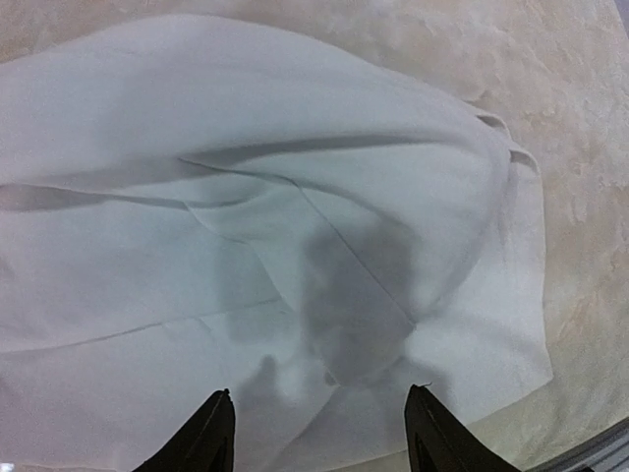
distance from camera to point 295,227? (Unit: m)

0.151 m.

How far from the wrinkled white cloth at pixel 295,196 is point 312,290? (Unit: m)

0.044 m.

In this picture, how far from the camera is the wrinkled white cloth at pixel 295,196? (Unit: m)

0.149 m.

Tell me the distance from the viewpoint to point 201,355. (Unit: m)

0.152 m.

